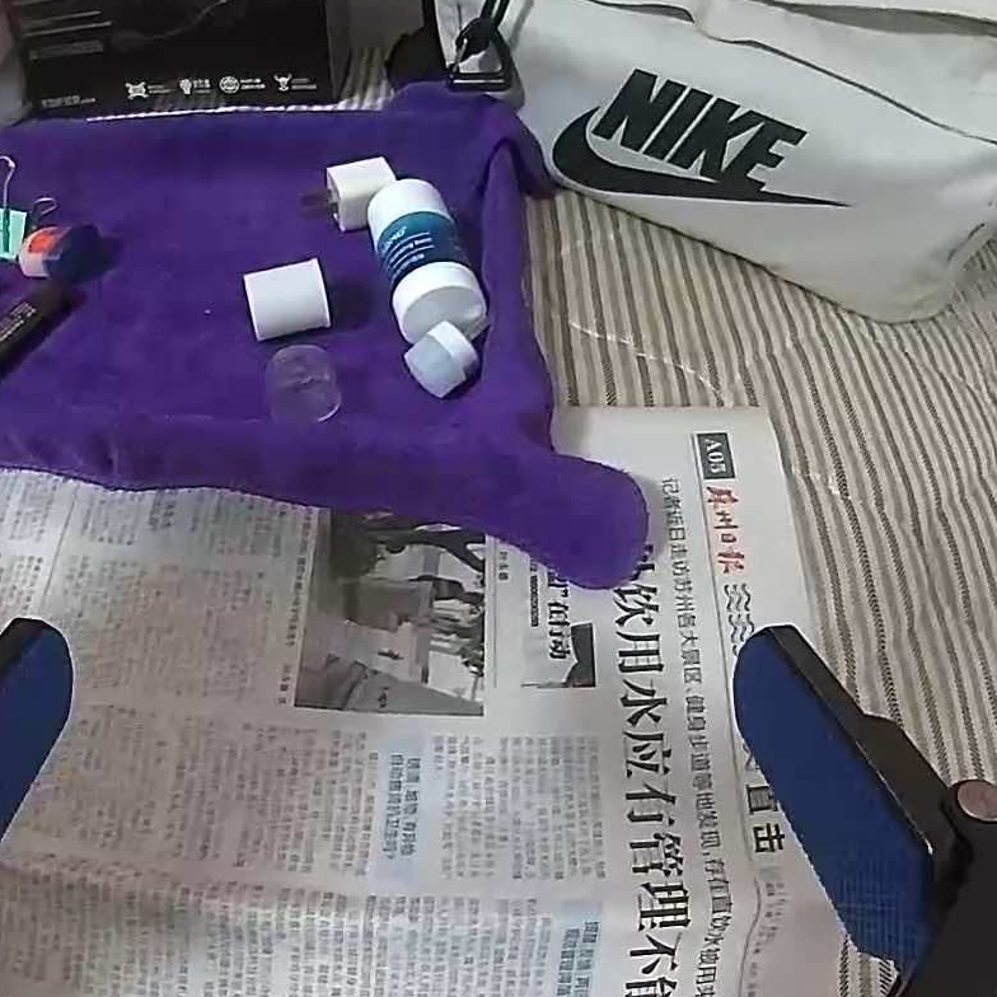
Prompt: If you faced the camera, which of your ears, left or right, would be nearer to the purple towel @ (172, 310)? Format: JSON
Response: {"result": "right"}

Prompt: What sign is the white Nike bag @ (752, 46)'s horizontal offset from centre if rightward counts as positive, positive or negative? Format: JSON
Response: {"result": "positive"}

